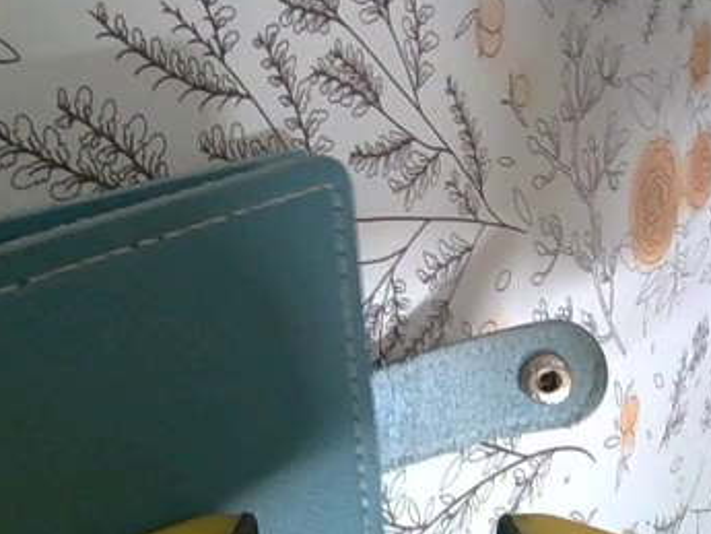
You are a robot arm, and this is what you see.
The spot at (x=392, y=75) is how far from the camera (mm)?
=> 141 mm.
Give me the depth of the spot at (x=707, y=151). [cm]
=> 27.3 cm.
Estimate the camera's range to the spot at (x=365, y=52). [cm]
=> 13.5 cm.
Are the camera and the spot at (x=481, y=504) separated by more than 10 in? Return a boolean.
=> False
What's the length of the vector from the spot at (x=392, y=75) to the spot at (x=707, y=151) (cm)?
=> 17.5 cm.
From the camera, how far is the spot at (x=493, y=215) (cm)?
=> 17.2 cm.
